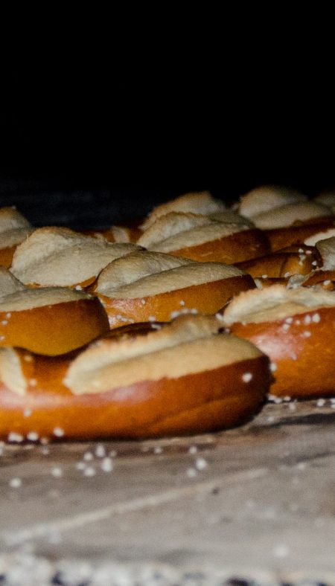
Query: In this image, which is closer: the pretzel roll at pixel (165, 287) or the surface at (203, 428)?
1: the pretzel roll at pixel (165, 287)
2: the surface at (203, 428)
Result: 2
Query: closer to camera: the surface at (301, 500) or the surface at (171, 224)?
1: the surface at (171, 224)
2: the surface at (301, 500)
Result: 2
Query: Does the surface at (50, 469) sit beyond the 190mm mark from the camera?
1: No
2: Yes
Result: 2
